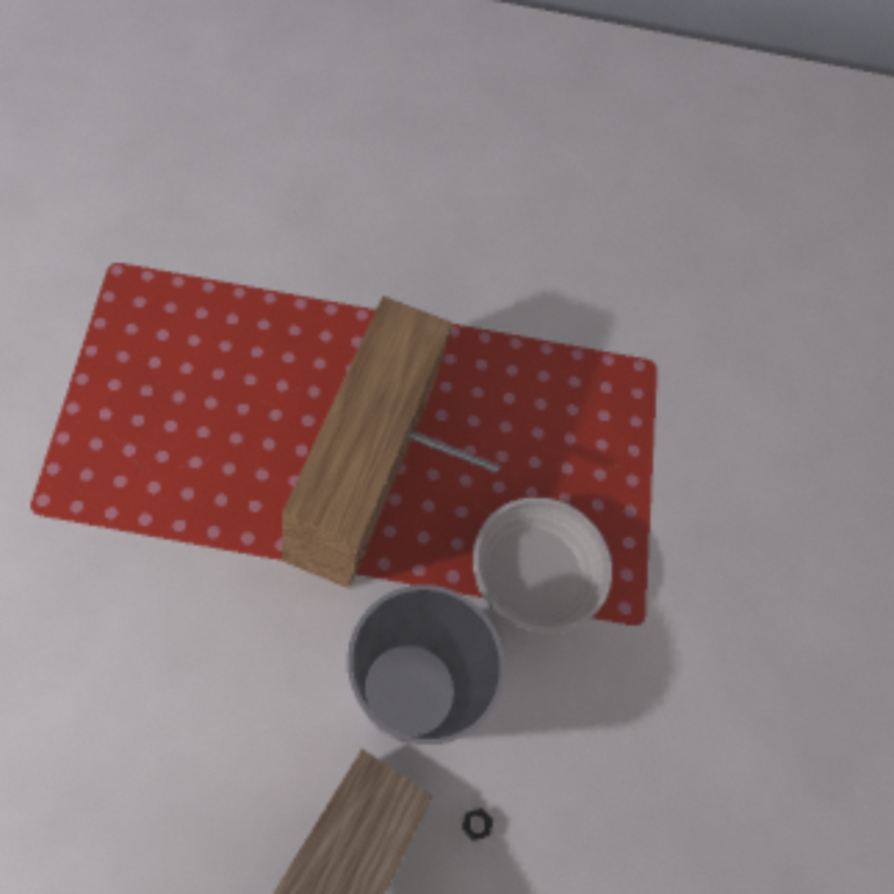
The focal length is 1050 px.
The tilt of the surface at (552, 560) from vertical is 90°.
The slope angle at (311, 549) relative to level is 90°.
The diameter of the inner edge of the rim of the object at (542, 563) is 82 mm.
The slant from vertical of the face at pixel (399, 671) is 90°.
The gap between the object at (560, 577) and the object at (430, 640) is 33 mm.
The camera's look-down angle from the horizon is 65°.
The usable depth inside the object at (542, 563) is 22 mm.
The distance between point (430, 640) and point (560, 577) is 100 mm.
